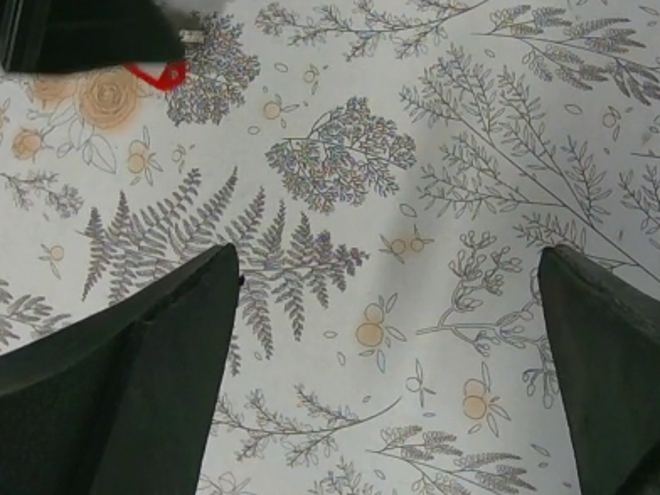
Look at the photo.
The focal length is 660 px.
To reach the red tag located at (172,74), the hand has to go left.
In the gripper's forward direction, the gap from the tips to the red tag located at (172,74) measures 19 centimetres.
